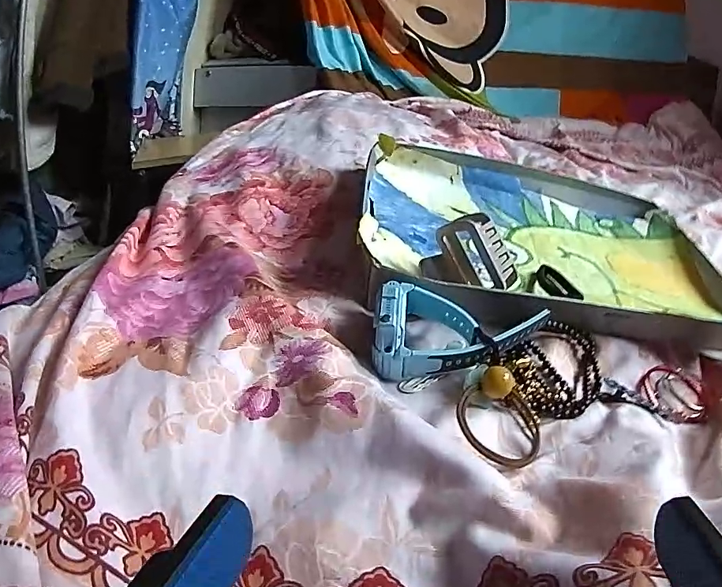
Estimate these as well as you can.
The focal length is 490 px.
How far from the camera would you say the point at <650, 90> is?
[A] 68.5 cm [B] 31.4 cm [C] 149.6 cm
[C]

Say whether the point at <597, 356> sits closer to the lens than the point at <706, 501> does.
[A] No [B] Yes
[A]

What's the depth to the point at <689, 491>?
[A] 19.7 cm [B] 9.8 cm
[A]

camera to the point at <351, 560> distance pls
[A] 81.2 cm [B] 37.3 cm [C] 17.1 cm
[C]

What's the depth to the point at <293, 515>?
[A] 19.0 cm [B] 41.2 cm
[A]

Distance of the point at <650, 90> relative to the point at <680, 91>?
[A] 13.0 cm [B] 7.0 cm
[A]

